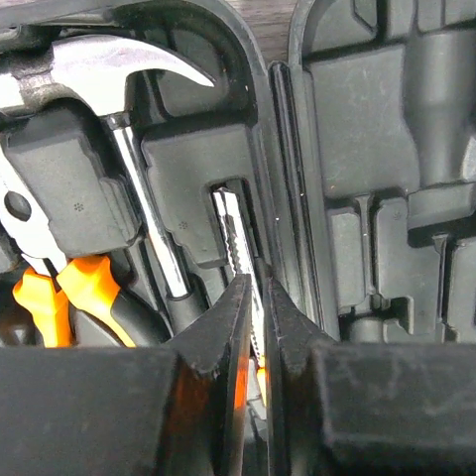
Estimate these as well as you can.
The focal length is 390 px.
Pushing the hammer at pixel x=87, y=68 rightward: does that bring it nearer the image centre? yes
Which of the orange-handled pliers at pixel x=85, y=280 or the hammer at pixel x=87, y=68 has the larger y coordinate if y increases downward in the image? the orange-handled pliers
Sideways bump of the hammer at pixel x=87, y=68 with the gripper: trailing edge is left or right, camera view? right
Which half of a mirrored copy of this photo contains the orange-handled pliers at pixel x=85, y=280, right or left? right
